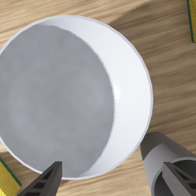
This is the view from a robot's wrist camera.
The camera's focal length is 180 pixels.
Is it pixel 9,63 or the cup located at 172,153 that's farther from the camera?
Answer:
pixel 9,63
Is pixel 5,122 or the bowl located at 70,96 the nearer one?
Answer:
pixel 5,122
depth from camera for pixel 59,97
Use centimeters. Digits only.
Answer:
29.1
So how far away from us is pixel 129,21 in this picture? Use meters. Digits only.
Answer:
0.278
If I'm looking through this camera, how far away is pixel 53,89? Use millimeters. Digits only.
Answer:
290
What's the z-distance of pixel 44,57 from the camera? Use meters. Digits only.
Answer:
0.265
